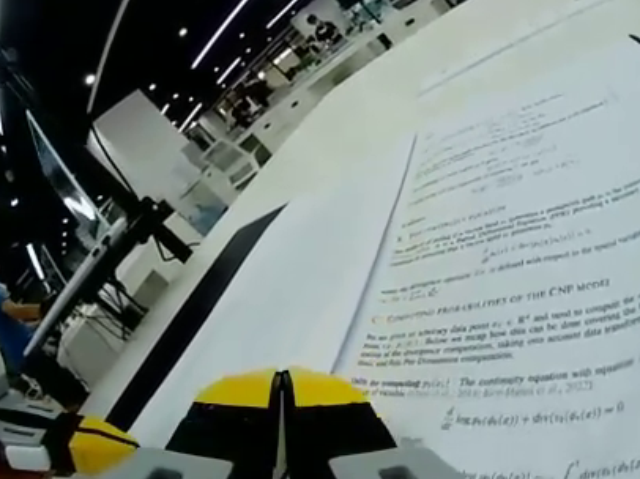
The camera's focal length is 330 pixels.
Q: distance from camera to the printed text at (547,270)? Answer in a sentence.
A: The z-distance from the camera to the printed text at (547,270) is 9.4 centimetres.
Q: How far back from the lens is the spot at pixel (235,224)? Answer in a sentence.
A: The depth of the spot at pixel (235,224) is 51.8 centimetres.
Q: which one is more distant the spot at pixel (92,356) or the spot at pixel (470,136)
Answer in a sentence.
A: Of the spot at pixel (92,356) and the spot at pixel (470,136), the more remote from the camera is the spot at pixel (92,356).
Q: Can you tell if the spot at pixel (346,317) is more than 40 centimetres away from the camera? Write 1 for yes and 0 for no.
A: 0
